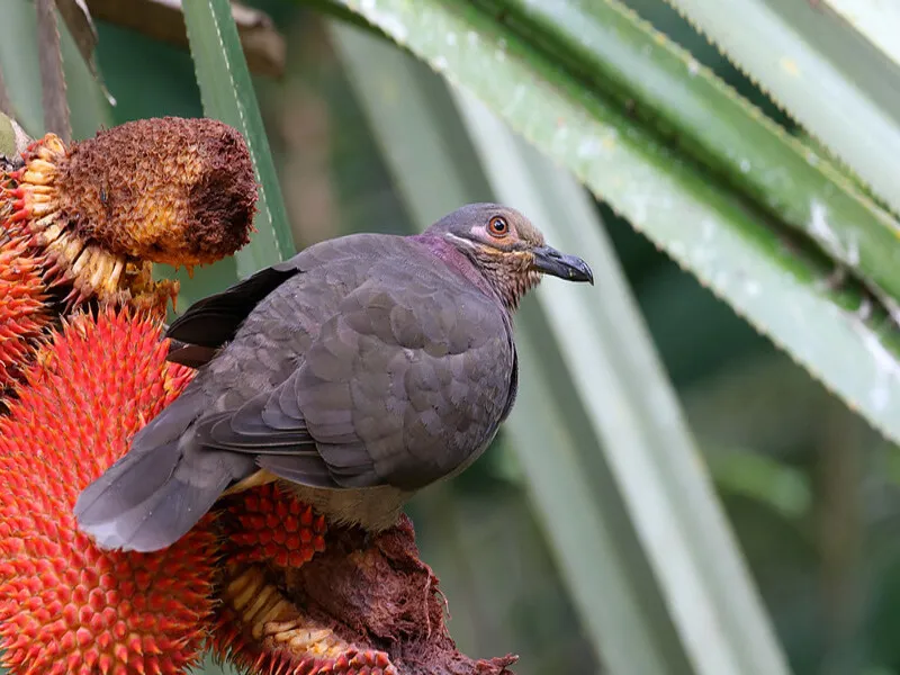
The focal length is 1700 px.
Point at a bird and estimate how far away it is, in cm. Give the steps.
Position in the image: (335, 379)
Endpoints: (79, 523), (578, 258)
Apparent size = √((578 − 79)² + (523 − 258)²) = 565 px
Real size ≈ 22.5 cm
Depth = focal length × real size ÷ apparent size = 1700 × 22.5 ÷ 565 = 67.7 cm
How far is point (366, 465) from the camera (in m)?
0.656
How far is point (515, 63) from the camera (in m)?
0.698
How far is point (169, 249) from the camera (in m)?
0.622
